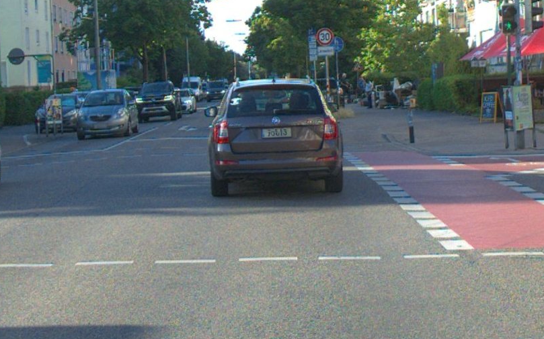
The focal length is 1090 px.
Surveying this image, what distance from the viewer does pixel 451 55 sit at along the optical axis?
42032 mm

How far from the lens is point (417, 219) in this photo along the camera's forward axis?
36.9ft

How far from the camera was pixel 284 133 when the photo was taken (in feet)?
42.6

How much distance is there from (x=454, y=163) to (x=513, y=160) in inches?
39.4

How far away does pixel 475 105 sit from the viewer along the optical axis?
36.7 m

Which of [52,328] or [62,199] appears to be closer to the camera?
[52,328]

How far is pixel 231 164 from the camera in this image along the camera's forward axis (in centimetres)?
1297

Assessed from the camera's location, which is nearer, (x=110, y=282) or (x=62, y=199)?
(x=110, y=282)

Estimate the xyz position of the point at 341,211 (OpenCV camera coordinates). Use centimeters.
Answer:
(79, 45, 1223)

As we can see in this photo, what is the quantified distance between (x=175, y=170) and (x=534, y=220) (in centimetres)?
888

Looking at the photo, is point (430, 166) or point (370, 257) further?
point (430, 166)

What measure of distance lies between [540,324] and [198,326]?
6.94 feet

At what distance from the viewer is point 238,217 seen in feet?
39.3

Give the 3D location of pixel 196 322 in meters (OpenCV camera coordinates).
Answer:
(-0.48, 0.91, 6.89)

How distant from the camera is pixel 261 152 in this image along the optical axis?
13.0 meters

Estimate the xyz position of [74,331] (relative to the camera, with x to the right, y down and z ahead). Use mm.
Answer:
(-1211, 948, 6771)

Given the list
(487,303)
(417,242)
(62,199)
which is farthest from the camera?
(62,199)

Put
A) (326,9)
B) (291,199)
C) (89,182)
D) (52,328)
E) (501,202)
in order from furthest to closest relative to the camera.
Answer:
(326,9), (89,182), (291,199), (501,202), (52,328)

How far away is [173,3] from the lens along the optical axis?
237 ft

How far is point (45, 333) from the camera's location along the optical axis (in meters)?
6.67

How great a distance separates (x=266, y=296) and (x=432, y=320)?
1.25 meters

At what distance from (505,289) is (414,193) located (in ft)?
19.5

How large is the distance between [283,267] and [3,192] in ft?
27.6
